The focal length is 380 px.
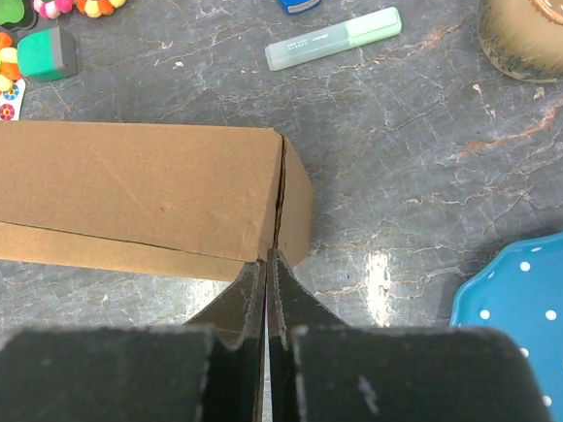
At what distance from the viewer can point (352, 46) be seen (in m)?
0.33

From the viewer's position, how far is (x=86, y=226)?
0.17 m

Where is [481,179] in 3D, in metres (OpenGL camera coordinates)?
(0.164, 0.026, -0.313)

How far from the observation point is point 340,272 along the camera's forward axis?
32.6cm

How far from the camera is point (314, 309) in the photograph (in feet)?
0.29

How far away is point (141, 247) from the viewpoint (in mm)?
161

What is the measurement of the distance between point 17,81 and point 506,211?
48.0cm

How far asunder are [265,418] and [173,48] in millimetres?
363

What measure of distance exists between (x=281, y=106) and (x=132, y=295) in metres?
0.22

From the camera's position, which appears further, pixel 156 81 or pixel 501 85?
pixel 156 81

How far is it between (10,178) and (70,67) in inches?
9.27

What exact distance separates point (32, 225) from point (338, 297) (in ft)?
0.77

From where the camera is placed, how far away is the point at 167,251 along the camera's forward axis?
0.16 m

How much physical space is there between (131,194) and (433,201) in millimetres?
244

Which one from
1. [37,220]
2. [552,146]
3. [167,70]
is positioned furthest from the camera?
[167,70]

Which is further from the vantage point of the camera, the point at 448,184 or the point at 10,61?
the point at 10,61

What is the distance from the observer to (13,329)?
0.37 meters

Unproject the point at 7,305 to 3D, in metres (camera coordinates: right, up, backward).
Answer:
(-0.275, -0.094, -0.371)

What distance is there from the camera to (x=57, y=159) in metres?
0.18

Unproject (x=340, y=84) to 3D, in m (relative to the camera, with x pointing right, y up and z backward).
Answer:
(0.052, 0.111, -0.334)

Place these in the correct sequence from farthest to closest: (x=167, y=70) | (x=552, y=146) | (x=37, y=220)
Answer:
(x=167, y=70)
(x=552, y=146)
(x=37, y=220)

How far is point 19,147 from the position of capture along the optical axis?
7.32 inches
